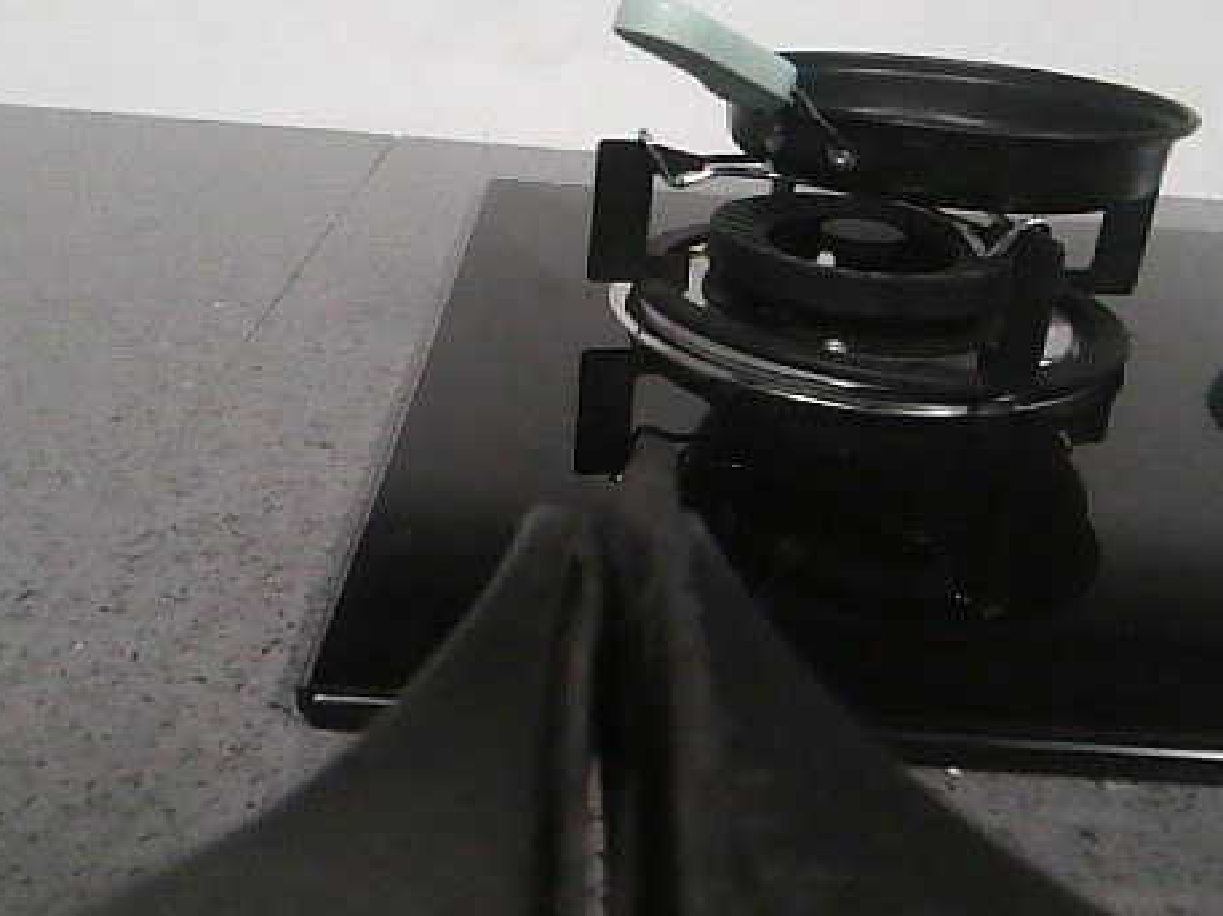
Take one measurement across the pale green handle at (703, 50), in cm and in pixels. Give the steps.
Physical span ≈ 5.6 cm
Edge pixels: (621, 6), (790, 97)
Span in pixels = √((790 - 621)² + (97 - 6)²) = 192 px
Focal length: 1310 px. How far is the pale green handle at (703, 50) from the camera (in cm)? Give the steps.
Depth = focal length · physical span / span in pixels = 1310 · 5.6 / 192 = 38.2 cm
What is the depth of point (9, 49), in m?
0.712
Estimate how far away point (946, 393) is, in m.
0.399
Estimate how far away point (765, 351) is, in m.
0.412
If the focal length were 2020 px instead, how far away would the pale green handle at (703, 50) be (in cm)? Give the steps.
Depth = focal length · physical span / span in pixels = 2020 · 5.6 / 192 = 58.9 cm
